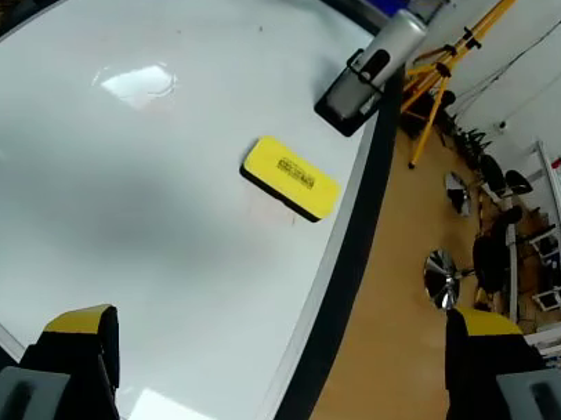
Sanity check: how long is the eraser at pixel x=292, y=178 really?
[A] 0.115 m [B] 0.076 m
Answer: A
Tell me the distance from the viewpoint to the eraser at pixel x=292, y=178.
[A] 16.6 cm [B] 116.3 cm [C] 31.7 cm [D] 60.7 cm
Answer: C
